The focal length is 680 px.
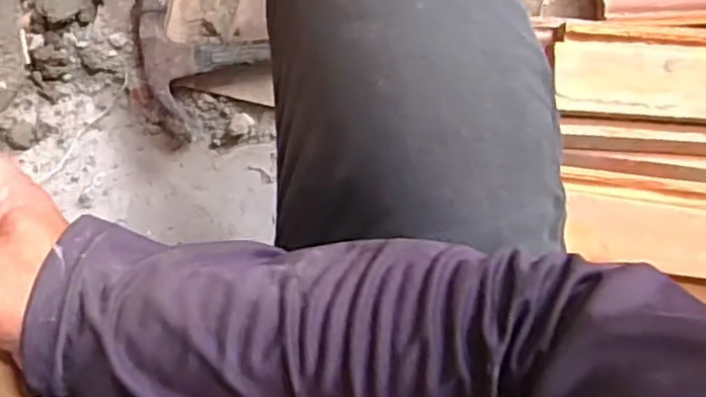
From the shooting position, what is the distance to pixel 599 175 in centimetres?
62.5

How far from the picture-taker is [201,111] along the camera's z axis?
640mm

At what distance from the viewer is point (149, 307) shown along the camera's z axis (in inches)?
12.35

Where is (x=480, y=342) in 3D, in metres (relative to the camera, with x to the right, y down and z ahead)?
(0.052, 0.059, 0.306)

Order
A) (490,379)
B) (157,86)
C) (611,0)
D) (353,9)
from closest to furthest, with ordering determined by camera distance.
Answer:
(490,379) < (353,9) < (157,86) < (611,0)

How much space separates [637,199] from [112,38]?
19.15 inches

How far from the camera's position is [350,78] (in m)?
0.369

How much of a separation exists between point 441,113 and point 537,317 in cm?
11.2

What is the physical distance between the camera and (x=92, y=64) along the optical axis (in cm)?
60.8

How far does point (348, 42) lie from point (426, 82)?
47mm

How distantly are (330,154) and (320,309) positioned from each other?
101mm

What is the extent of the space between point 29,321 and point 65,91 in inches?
14.75

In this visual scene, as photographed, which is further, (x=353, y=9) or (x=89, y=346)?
(x=353, y=9)

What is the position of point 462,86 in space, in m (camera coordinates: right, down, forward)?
(0.056, -0.059, 0.360)

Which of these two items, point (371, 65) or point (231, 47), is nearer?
point (371, 65)

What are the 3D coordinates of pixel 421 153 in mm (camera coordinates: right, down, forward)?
(35, -24, 364)

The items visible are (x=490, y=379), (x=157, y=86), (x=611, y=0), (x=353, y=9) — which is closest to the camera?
(x=490, y=379)

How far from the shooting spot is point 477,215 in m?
0.376

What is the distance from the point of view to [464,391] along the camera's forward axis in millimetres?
311

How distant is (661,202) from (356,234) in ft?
1.165

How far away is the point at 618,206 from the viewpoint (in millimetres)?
617

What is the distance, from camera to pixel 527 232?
1.285 feet
